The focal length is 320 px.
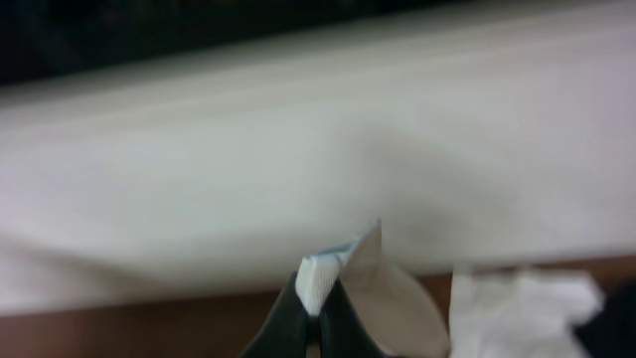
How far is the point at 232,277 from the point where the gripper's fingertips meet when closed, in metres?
0.476

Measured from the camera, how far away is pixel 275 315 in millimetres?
66

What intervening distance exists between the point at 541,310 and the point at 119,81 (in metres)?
0.602

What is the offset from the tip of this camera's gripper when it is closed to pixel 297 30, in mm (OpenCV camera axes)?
(-15, -161, 181)

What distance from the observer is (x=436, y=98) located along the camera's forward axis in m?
0.313

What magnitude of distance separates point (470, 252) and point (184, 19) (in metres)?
0.481

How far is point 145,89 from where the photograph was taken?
0.305m

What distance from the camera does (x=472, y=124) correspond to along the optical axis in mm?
334

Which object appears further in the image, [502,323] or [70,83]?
[502,323]

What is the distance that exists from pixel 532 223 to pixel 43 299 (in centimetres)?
81.3

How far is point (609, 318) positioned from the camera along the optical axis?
16.58 inches

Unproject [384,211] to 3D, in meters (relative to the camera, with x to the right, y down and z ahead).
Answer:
(0.090, 0.044, 0.422)

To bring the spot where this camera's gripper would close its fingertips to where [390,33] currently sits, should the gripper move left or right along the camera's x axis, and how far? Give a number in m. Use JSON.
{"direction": "right", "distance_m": 0.064}

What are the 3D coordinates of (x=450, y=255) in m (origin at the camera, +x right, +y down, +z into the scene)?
(0.209, 0.119, 0.495)

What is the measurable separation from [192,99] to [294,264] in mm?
297

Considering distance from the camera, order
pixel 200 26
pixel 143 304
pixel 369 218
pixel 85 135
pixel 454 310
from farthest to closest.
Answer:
pixel 143 304
pixel 454 310
pixel 369 218
pixel 85 135
pixel 200 26

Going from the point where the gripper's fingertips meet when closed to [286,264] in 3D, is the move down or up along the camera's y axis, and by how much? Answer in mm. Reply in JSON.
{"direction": "down", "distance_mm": 100}

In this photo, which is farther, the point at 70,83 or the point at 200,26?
the point at 70,83

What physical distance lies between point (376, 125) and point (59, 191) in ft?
1.267

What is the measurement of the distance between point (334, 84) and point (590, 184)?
0.351 metres

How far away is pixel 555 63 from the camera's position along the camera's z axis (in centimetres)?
29.1

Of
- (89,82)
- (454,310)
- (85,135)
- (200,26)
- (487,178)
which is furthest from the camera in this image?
(454,310)

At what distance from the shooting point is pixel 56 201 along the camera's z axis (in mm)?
400

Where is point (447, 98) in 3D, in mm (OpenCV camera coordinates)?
(129, -76, 313)

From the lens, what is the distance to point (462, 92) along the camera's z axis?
1.014 ft

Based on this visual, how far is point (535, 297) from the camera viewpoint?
1.542 feet

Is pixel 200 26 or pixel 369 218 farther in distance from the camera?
pixel 369 218
